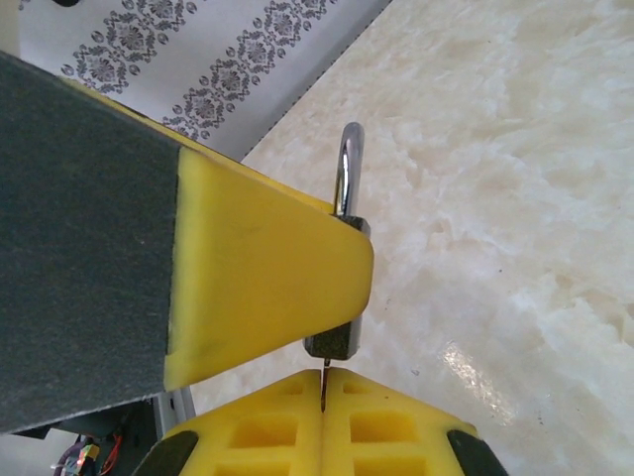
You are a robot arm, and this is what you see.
**I need to know which is nearer the camera, the thin metal key at x=323, y=382 or the spot at x=378, y=157.
[1] the spot at x=378, y=157
[2] the thin metal key at x=323, y=382**
2

**I need to know which is nearer the camera, the spot at x=475, y=71 or the spot at x=344, y=237.
[1] the spot at x=475, y=71
[2] the spot at x=344, y=237**
2

**I need to know which is nearer the camera, the spot at x=404, y=371 or the spot at x=93, y=347.
[1] the spot at x=93, y=347
[2] the spot at x=404, y=371**
1

**I need to know which is nearer the camera, the spot at x=226, y=416 or the spot at x=266, y=30.
[1] the spot at x=226, y=416
[2] the spot at x=266, y=30**
1

**Now find how far the thin metal key at x=323, y=382 is from the spot at x=344, y=237.
[1] 3.4 cm
[2] 5.4 cm**
1

